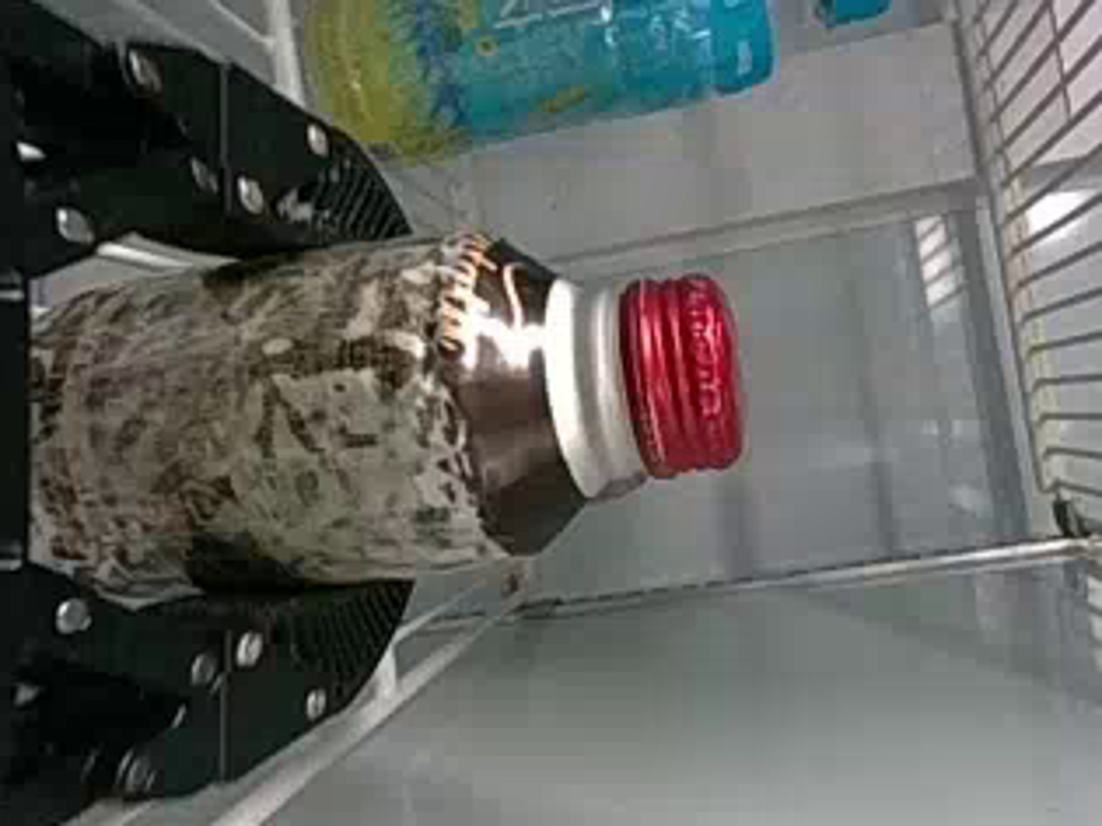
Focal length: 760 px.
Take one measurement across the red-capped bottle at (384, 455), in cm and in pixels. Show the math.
Physical size ≈ 6.4 cm
Edge pixels: (365, 248), (396, 575)
Apparent size = √((396 − 365)² + (575 − 248)²) = 328 px
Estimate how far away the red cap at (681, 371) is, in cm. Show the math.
Physical size ≈ 3.5 cm
Edge pixels: (672, 281), (691, 469)
Apparent size = √((691 − 672)² + (469 − 281)²) = 189 px
Depth = focal length × physical size / apparent size = 760 × 3.5 / 189 = 14.1 cm
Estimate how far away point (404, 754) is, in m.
0.230
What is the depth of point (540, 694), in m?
0.270
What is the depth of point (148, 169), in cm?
11.4
